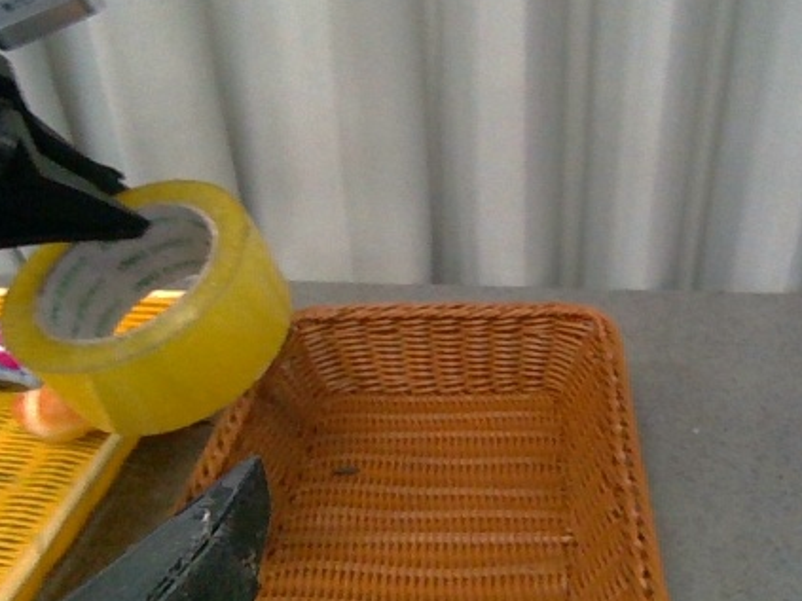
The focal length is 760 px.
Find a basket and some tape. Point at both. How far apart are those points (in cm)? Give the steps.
Basket: at (461, 596), depth ~ 40.1 cm
Tape: at (154, 378), depth ~ 30.0 cm
Difference in the image plane ~ 17.2 cm
Depth difference = 40.1 - 30.0 = 10.1 cm
Total distance = sqrt(difference in the image plane**2 + depth difference**2) = sqrt(17.2**2 + 10.1**2) = 19.9 cm
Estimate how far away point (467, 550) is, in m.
0.429
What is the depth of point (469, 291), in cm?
73.2
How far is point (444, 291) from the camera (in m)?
0.731
